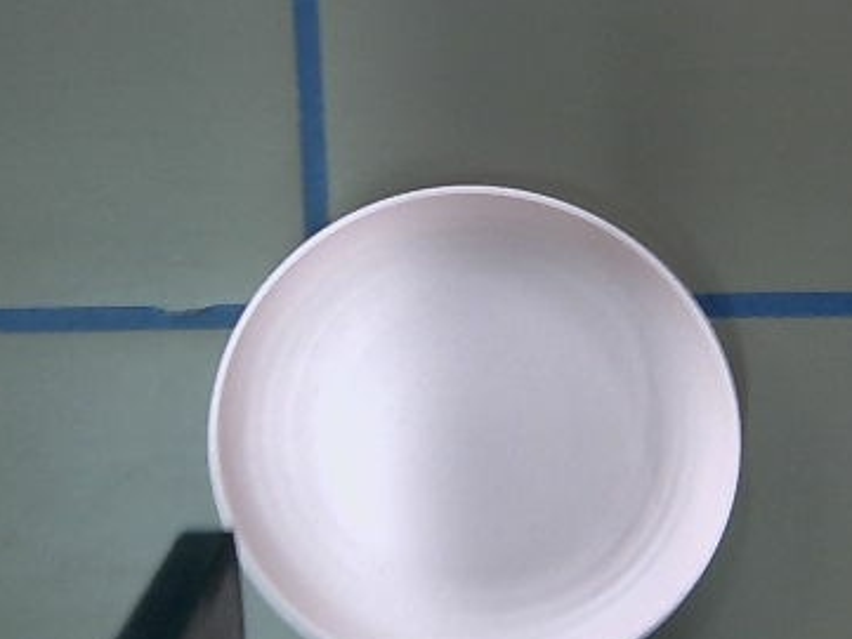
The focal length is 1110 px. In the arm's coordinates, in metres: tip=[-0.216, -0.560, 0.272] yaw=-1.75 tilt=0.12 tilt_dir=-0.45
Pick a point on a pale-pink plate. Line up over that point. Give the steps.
Pale-pink plate: pixel (477, 432)
Going straight down, the gripper lands at: (513, 328)
Gap right in the picture ≈ -0.014 m
Gap up in the picture ≈ -0.041 m
Picture right, in the arm's axes = (cos(yaw), sin(yaw)) = (cos(-1.75), sin(-1.75)) = (-0.178, -0.984)
Picture up, in the arm's axes = (-sin(yaw), cos(yaw)) = (0.984, -0.178)
Move = gap right × picture right + gap up × picture up = -0.014 × (-0.178, -0.984) + (-0.041) × (0.984, -0.178) = (-0.038, 0.021) m
New position = tip + move = (-0.216, -0.560) + (-0.038, 0.021) = (-0.254, -0.539) m
Distance to move = √((-0.038)² + 0.021²) = 0.043 m
Already lined up (within 0.02 m)? 0.043 ≥ 0.02, so no
